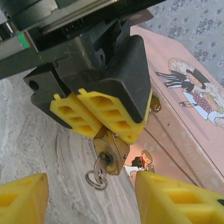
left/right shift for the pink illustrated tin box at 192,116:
Right: 9 cm
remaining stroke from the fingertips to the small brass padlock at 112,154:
2 cm
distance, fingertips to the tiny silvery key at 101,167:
3 cm
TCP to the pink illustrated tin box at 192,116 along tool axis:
7 cm
